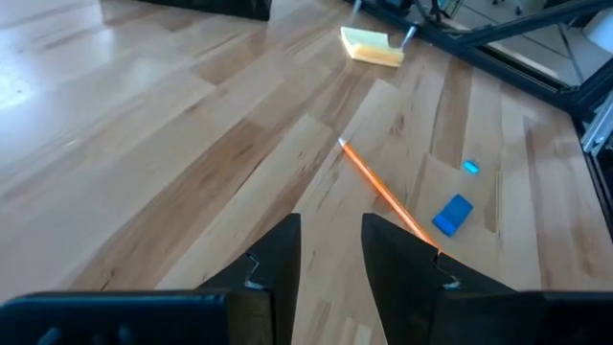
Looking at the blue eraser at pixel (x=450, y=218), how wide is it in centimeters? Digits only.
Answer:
2.0
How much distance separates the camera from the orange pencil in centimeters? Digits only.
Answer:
27.9
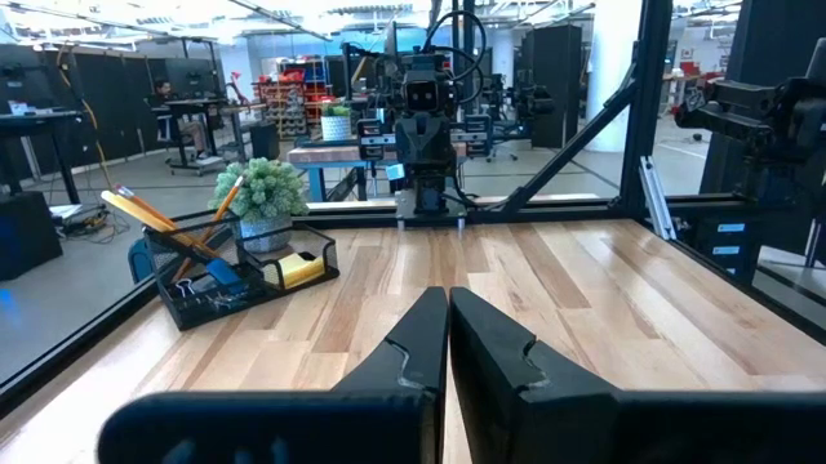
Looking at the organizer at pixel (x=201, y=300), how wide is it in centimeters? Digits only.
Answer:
12.6
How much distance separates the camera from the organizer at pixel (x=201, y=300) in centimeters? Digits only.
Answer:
48.6
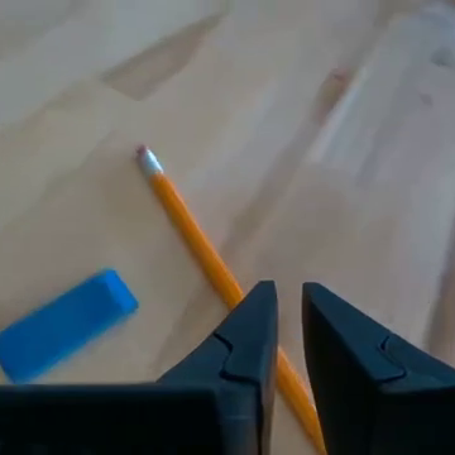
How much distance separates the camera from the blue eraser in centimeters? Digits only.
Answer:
14.1
